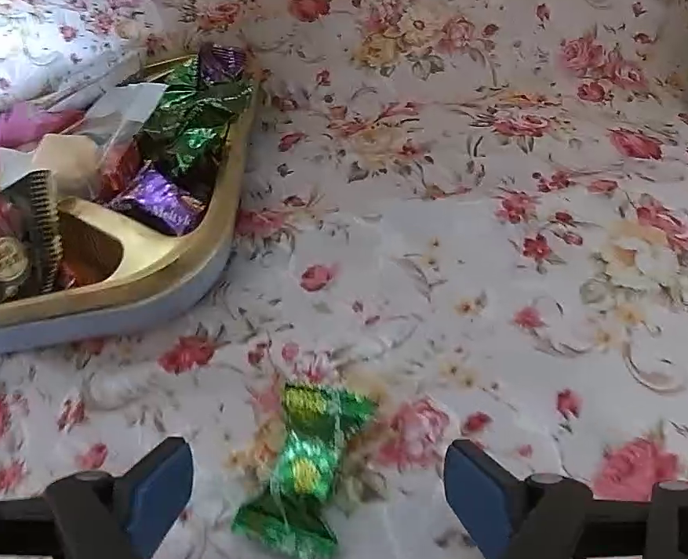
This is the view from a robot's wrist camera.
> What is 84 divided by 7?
84 divided by 7 is 12.
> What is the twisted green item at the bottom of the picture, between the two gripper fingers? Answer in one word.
Candy
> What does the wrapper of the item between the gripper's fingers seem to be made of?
It seems to be made of shiny foil or metallic plastic.
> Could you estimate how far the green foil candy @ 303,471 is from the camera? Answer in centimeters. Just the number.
17.3
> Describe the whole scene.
A gripper is reaching over a white cloth printed with red, pink and yellow flowers. A gold-rimmed tray holding a mix of wrapped items in several colours sits at the upper left. A single shiny green wrapped piece lies on the cloth near the gripper's open fingers.
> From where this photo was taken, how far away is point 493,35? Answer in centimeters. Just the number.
31.7
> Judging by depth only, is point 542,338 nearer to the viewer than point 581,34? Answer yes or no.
Yes
